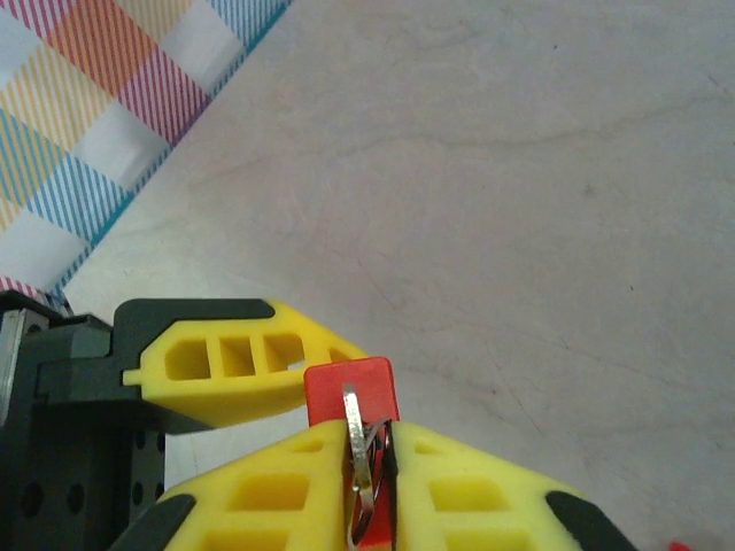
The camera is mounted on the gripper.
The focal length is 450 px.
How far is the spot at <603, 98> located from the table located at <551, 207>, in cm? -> Around 9.1 centimetres.
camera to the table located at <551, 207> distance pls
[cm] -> Around 29.4 centimetres.
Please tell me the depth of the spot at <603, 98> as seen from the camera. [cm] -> Around 31.0 centimetres.
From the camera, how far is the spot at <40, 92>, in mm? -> Around 508 millimetres.
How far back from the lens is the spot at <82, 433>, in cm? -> Around 11.2 centimetres.
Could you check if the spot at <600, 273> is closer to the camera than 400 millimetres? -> Yes.
